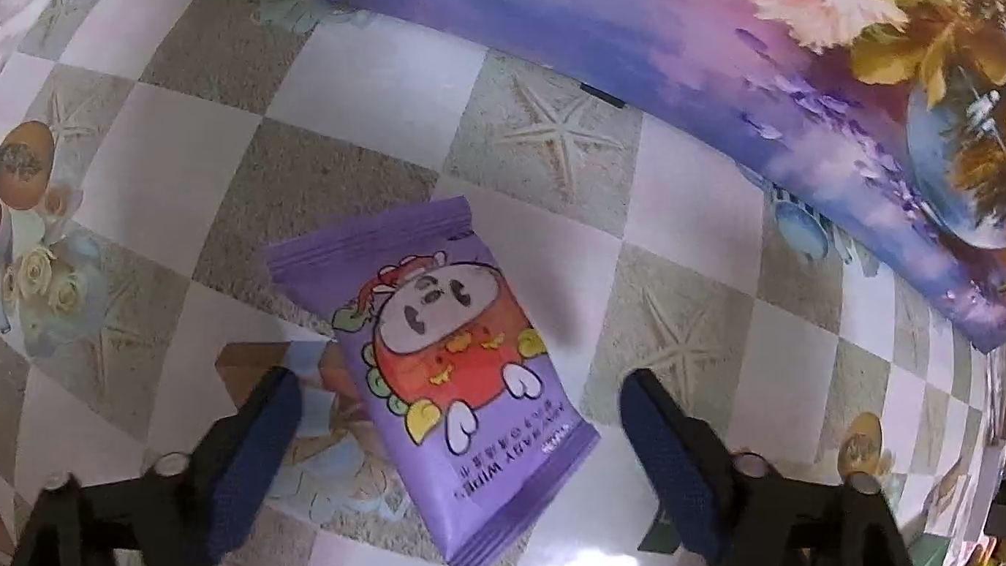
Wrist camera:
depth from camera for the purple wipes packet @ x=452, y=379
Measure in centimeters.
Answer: Looks like 10.2 centimeters.
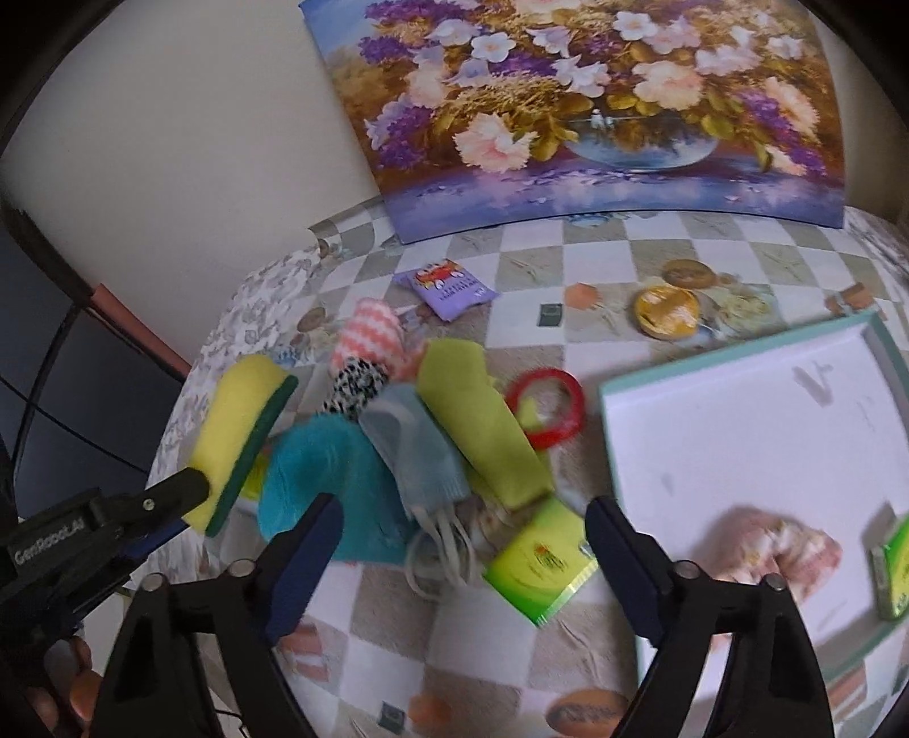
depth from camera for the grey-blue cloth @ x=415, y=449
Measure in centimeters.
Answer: Looks like 19.8 centimeters.
